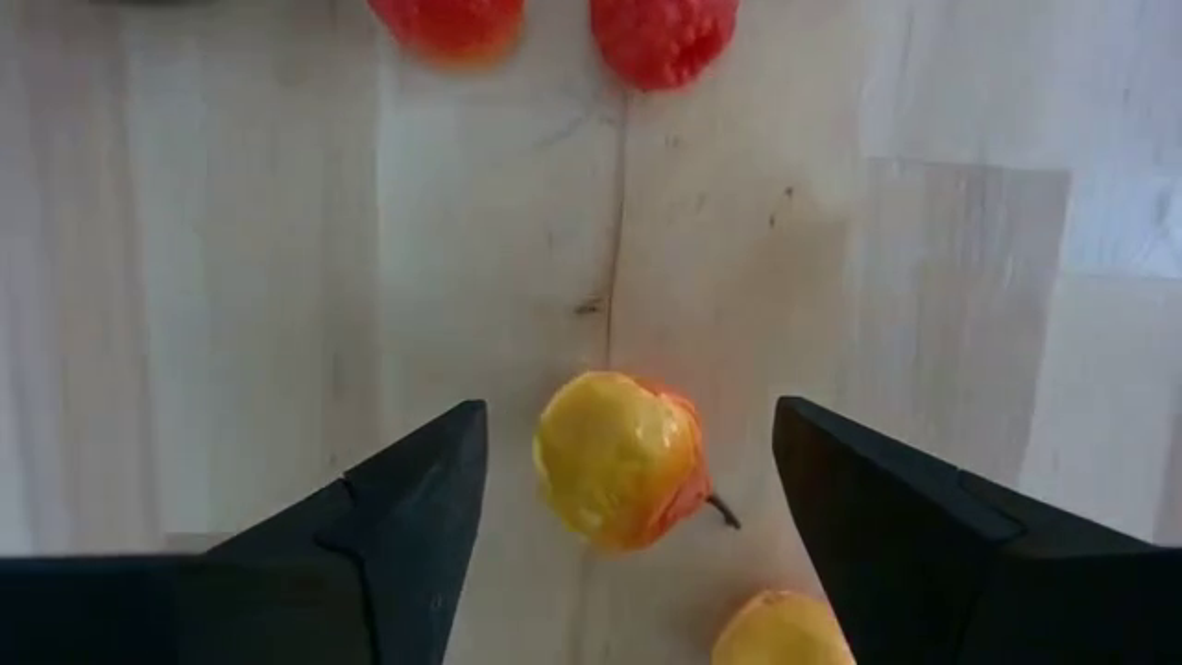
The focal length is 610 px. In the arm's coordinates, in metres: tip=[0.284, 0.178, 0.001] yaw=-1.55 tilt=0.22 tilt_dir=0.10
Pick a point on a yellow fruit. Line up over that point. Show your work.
Yellow fruit: at (617, 440)
Spot straight below the gripper: (646, 434)
Gap right in the picture ≈ -0.006 m
Gap up in the picture ≈ 0.002 m
Picture right, in the arm's axes = (cos(yaw), sin(yaw)) = (cos(-1.55), sin(-1.55)) = (0.021, -1.000)
Picture up, in the arm's axes = (-sin(yaw), cos(yaw)) = (1.000, 0.021)
Move = gap right * picture right + gap up * picture up = -0.006 * (0.021, -1.000) + 0.002 * (1.000, 0.021) = (0.002, 0.006) m
Goal = tip + move = (0.284, 0.178) + (0.002, 0.006) = (0.286, 0.184) m
Distance to move = sqrt(0.002^2 + 0.006^2) = 0.006 m
Lined up to begin with (within 0.02 m)? 0.006 < 0.02, so yes
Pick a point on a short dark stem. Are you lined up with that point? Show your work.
Short dark stem: at (715, 501)
Spot straight below the gripper: (646, 434)
Gap right in the picture ≈ 0.016 m
Gap up in the picture ≈ -0.018 m
Picture right, in the arm's axes = (cos(yaw), sin(yaw)) = (cos(-1.55), sin(-1.55)) = (0.021, -1.000)
Picture up, in the arm's axes = (-sin(yaw), cos(yaw)) = (1.000, 0.021)
Move = gap right * picture right + gap up * picture up = 0.016 * (0.021, -1.000) + (-0.018) * (1.000, 0.021) = (-0.018, -0.016) m
Goal = tip + move = (0.284, 0.178) + (-0.018, -0.016) = (0.266, 0.162) m
Distance to move = sqrt((-0.018)^2 + (-0.016)^2) = 0.024 m
Lined up (within 0.02 m)? 0.024 >= 0.02, so no
